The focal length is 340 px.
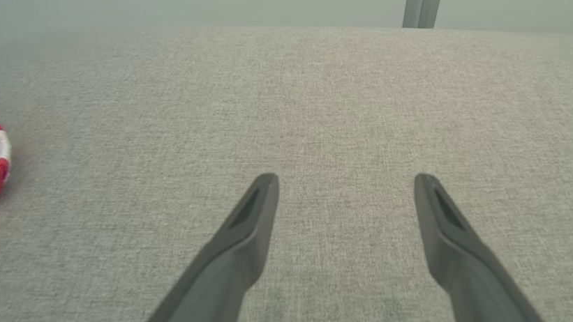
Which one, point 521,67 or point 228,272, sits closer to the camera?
point 228,272

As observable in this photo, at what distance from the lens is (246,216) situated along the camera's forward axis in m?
0.09

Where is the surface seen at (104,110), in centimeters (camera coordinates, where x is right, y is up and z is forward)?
(-12.3, 3.5, 25.0)

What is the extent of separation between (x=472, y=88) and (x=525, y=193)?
0.11m

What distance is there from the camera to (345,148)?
7.97 inches

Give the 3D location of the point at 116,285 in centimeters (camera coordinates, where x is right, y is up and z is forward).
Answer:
(-7.2, -5.3, 15.4)

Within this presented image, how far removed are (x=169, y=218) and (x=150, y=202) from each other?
0.054 feet

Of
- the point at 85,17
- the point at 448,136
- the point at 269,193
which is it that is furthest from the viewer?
the point at 85,17

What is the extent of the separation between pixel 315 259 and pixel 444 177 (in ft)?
0.28

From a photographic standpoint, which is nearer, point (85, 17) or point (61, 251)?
point (61, 251)

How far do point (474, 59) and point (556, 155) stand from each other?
0.13 m

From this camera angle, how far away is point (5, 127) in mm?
245

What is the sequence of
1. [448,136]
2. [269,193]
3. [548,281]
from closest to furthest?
1. [269,193]
2. [548,281]
3. [448,136]

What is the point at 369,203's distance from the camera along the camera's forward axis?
172mm

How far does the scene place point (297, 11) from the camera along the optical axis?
65.4 cm

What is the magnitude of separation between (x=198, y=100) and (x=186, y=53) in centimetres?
8.5

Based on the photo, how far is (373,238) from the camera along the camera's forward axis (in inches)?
6.20

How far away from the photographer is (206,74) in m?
0.28

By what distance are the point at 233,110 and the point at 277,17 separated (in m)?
0.49

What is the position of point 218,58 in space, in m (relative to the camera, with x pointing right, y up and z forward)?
(-0.057, 0.087, 0.301)

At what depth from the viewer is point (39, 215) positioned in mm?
185

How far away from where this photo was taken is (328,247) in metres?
0.16

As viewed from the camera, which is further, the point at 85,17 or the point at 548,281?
the point at 85,17
